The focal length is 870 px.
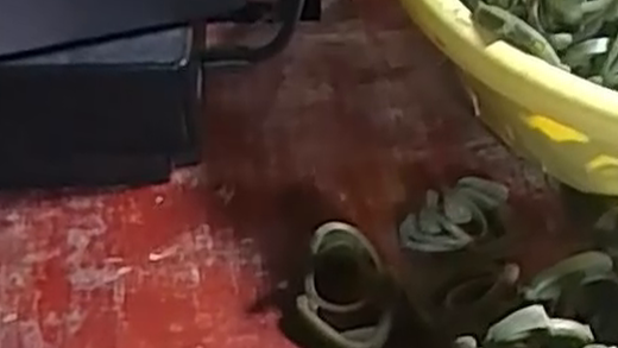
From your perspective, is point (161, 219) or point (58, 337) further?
point (161, 219)

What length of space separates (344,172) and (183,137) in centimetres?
5.7

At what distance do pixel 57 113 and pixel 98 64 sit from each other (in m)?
0.02

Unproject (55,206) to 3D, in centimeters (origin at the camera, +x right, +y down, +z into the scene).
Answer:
(-8.3, 1.0, 30.5)

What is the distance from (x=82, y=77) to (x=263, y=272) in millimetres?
84

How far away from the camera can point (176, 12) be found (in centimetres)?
29.3

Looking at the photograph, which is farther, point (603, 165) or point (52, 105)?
point (52, 105)

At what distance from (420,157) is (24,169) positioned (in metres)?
0.14

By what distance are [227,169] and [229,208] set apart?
0.060ft

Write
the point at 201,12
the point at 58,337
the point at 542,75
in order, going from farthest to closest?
the point at 201,12, the point at 58,337, the point at 542,75

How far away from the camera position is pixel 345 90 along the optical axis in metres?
0.36

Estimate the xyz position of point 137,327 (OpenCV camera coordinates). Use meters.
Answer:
(-0.048, 0.044, 0.264)

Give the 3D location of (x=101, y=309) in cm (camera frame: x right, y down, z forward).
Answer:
(-6.0, 4.0, 27.2)

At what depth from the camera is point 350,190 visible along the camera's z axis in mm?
308

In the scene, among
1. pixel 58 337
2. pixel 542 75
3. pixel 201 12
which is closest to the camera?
pixel 542 75

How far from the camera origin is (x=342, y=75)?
1.199 feet

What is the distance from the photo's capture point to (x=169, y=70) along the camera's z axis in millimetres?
286

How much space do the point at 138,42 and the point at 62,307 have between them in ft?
0.28

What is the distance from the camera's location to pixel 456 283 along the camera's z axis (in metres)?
0.27

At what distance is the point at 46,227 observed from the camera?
11.76 inches

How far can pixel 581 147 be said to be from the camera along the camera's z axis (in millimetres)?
261

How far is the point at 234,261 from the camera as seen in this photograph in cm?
28.5

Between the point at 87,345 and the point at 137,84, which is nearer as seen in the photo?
the point at 87,345
